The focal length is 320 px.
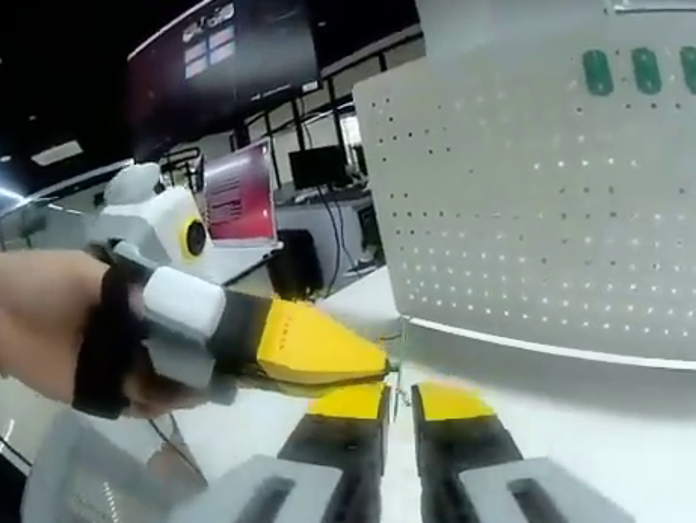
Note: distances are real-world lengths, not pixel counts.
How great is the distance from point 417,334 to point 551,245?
244mm

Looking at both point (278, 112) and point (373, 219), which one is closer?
point (373, 219)

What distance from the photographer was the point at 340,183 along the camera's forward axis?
3001 mm

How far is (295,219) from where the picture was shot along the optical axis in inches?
107.10

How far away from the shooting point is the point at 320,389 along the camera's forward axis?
0.12 meters

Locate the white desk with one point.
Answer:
(680, 451)

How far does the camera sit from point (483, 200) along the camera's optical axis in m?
0.33

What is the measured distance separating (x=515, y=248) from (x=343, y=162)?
282.4cm

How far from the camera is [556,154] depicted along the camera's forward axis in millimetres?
246

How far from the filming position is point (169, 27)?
0.58 m

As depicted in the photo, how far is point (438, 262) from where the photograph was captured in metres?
0.41

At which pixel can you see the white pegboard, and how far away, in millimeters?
(621, 225), 219 millimeters

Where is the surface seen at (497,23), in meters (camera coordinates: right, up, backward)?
(1.179, 1.986, -1.895)

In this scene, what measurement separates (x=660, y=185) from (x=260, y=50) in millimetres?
709

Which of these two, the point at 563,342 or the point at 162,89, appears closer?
the point at 563,342

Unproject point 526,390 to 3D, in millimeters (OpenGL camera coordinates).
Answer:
(187, -147, -289)

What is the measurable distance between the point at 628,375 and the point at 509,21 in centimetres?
295.8

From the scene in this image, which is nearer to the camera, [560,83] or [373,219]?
[560,83]

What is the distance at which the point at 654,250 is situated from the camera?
7.76 inches
